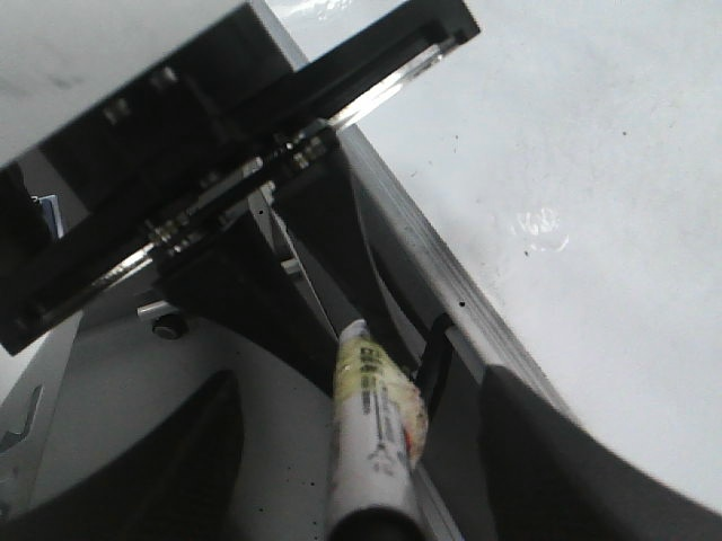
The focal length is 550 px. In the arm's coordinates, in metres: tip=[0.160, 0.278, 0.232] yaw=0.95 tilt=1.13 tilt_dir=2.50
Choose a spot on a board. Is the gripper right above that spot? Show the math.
Board: at (587, 169)
Spot straight below the gripper: (368, 411)
Gap right in the picture ≈ 0.105 m
Gap up in the picture ≈ 0.144 m
Picture right, in the arm's axes = (cos(yaw), sin(yaw)) = (cos(0.95), sin(0.95)) = (0.582, 0.813)
Picture up, in the arm's axes = (-sin(yaw), cos(yaw)) = (-0.813, 0.582)
Move = gap right × picture right + gap up × picture up = 0.105 × (0.582, 0.813) + 0.144 × (-0.813, 0.582) = (-0.056, 0.169) m
Goal = tip + move = (0.160, 0.278) + (-0.056, 0.169) = (0.104, 0.447) m
Distance to move = √((-0.056)² + 0.169²) = 0.178 m
Lined up (within 0.02 m)? 0.178 ≥ 0.02, so no
